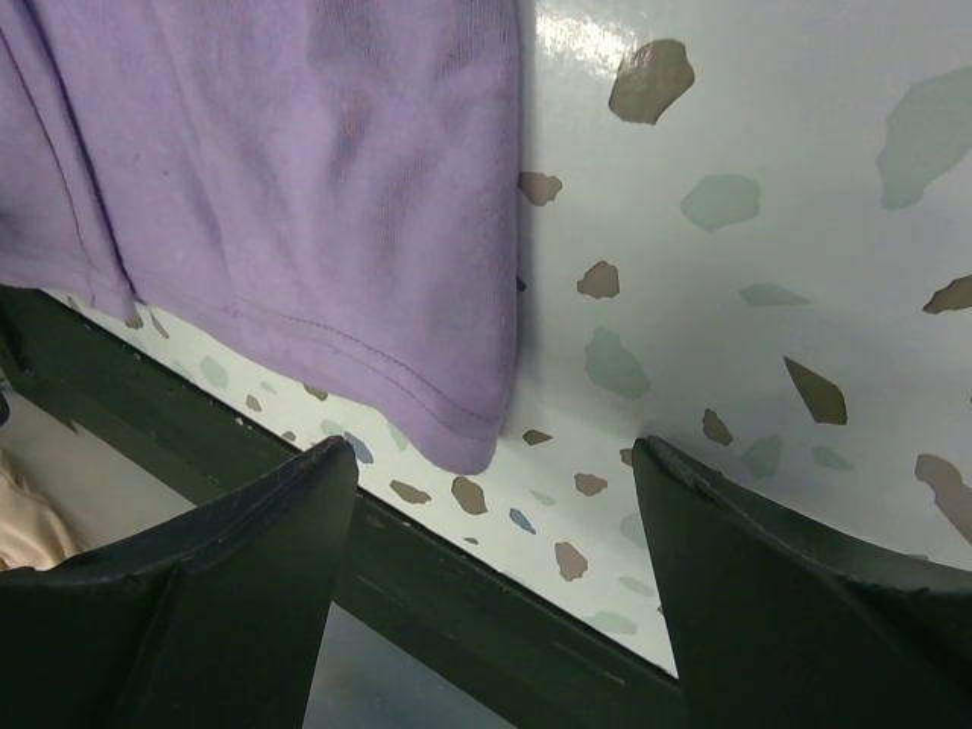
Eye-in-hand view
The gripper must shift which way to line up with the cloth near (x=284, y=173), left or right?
left
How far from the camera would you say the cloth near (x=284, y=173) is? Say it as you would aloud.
six inches
